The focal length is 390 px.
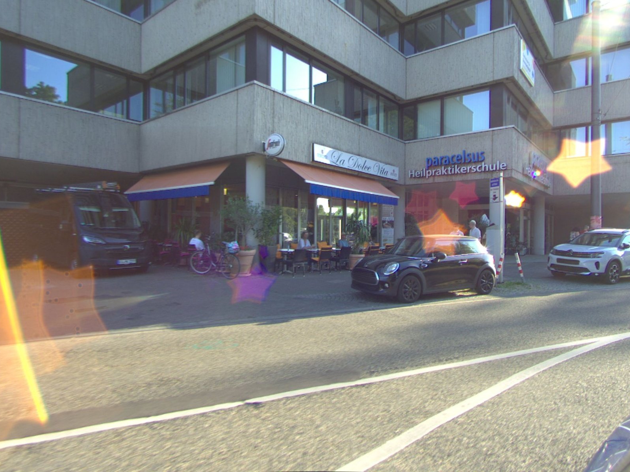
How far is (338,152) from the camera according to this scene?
14.2 metres

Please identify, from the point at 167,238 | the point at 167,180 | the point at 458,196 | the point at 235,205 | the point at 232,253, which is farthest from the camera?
the point at 458,196

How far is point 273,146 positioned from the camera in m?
11.2

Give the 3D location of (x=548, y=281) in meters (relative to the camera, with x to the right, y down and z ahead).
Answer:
(6.93, 1.31, 11.58)

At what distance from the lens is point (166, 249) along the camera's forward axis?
15395 mm

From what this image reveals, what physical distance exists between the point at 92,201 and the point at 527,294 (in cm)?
1214

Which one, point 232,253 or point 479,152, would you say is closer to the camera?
point 232,253

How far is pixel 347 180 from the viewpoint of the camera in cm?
1396

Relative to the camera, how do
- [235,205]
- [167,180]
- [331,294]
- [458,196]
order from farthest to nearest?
1. [458,196]
2. [167,180]
3. [235,205]
4. [331,294]

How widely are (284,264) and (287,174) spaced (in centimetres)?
314

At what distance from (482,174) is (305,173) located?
848cm

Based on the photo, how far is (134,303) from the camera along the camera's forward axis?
7.85 metres

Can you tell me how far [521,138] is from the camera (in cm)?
1627

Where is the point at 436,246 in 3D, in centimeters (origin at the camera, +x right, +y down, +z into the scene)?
(313, 25, 1007)

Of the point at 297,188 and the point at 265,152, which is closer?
the point at 265,152

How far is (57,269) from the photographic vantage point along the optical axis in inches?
488

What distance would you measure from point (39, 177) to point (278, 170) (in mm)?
9672

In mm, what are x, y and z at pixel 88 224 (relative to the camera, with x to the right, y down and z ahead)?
(-6355, -324, 10981)

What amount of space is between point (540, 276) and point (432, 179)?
6.49m

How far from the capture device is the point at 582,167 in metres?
21.9

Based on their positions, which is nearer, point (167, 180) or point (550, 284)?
point (550, 284)

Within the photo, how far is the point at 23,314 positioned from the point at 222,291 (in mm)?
3708

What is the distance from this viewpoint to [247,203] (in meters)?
11.6
